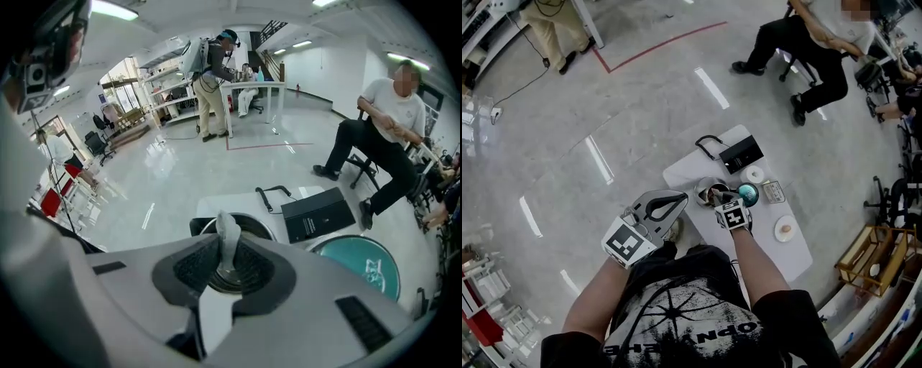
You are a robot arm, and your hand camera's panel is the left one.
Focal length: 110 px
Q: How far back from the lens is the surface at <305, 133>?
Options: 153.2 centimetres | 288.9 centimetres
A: 153.2 centimetres
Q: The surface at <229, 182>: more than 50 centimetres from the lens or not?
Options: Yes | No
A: Yes
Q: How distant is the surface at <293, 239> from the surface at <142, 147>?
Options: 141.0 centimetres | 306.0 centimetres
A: 306.0 centimetres
